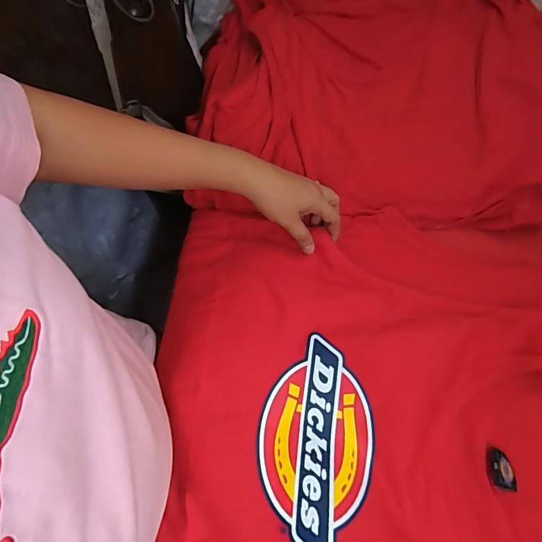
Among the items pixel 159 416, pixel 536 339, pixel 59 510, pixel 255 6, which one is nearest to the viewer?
pixel 59 510

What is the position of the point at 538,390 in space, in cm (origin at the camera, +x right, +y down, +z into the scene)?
(32.0, 14.1, 47.2)

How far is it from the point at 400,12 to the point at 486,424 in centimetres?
60.5

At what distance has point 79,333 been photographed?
0.25m

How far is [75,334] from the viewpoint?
9.68 inches

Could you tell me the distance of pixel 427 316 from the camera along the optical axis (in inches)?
19.76

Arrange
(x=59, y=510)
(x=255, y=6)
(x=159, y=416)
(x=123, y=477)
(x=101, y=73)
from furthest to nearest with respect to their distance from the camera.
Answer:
(x=101, y=73)
(x=255, y=6)
(x=159, y=416)
(x=123, y=477)
(x=59, y=510)

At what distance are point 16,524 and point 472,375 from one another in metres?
0.46

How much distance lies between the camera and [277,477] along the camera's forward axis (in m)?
0.46

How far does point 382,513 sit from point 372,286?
9.99 inches

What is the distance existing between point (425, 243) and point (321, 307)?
183mm

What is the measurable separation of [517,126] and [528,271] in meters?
0.20

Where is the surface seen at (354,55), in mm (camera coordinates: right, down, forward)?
(136, -347, 595)

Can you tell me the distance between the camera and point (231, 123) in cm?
55.6

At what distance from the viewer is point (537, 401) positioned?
469mm

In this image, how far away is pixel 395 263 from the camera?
537mm

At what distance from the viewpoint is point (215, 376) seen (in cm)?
48.4

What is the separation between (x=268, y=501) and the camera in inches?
17.58

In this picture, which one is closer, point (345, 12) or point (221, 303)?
point (221, 303)

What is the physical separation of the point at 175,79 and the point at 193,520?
0.78 meters

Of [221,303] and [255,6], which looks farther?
[255,6]

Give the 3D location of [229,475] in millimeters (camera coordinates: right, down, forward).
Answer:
(-45, 222, 451)

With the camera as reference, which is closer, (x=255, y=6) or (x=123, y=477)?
(x=123, y=477)
